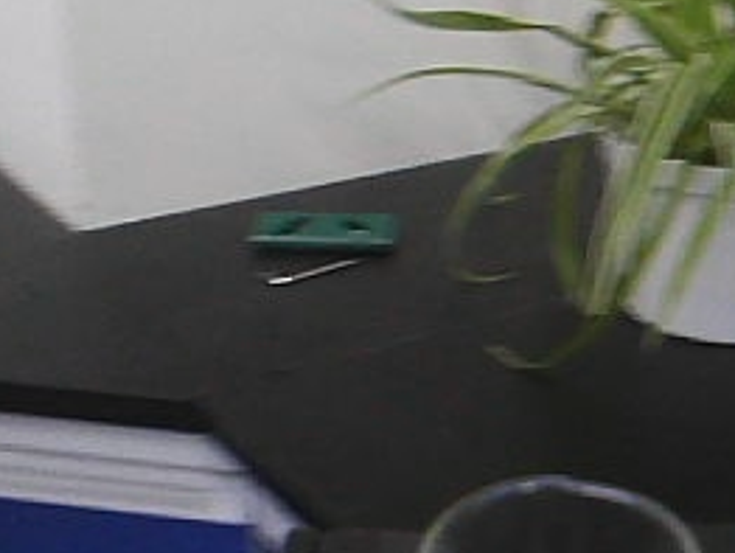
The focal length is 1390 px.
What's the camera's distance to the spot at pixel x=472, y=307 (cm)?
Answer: About 97.6 centimetres.
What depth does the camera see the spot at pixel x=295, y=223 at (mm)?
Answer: About 1099 millimetres.
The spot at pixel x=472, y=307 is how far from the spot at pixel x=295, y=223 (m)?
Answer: About 0.189 metres.
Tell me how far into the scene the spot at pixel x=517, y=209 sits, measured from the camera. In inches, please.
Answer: About 45.4 inches.
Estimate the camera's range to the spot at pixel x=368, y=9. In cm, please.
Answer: About 118.1 centimetres.
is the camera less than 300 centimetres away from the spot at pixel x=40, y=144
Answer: Yes.
